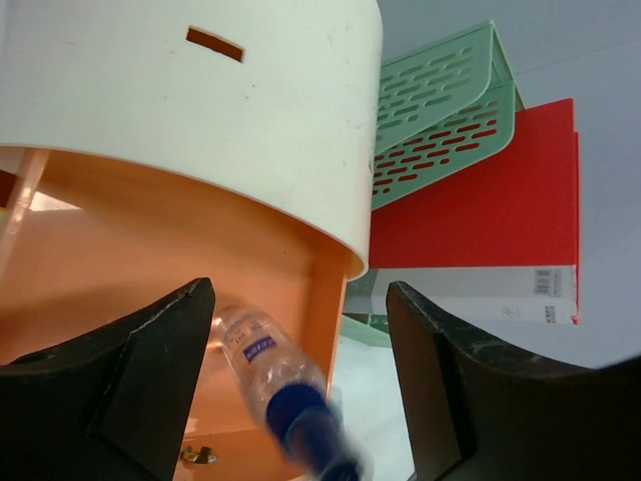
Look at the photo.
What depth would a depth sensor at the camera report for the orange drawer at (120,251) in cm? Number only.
17.7

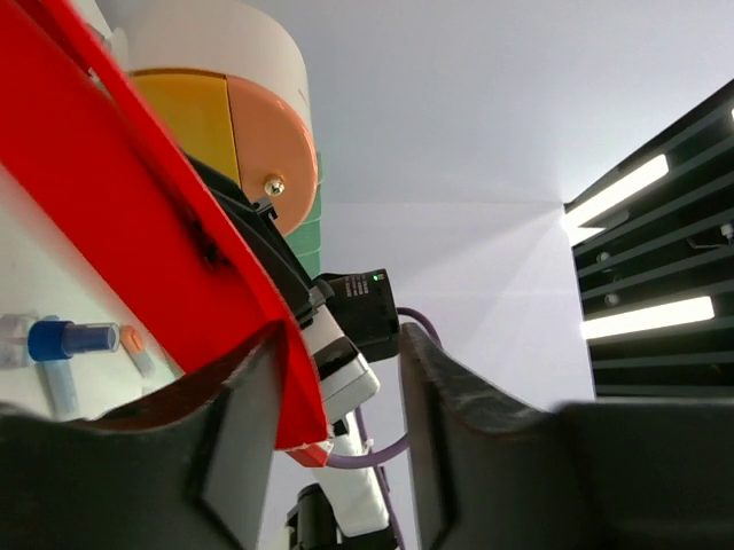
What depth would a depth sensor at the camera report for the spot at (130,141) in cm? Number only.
12.7

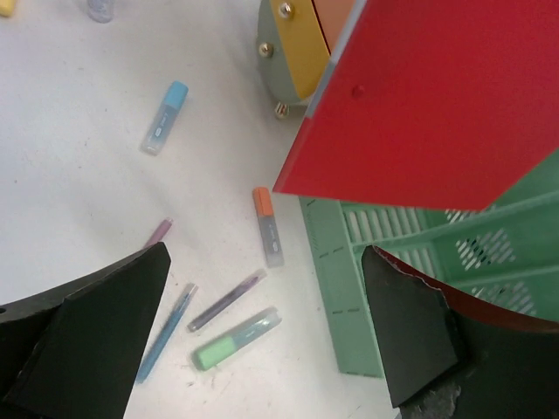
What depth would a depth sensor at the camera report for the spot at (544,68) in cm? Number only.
22.8

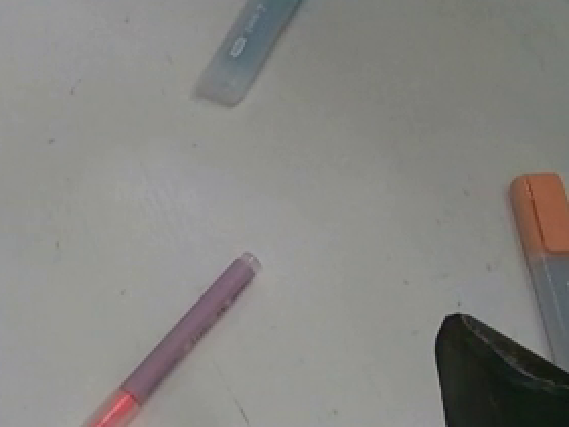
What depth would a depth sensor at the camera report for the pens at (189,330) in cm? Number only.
32.9

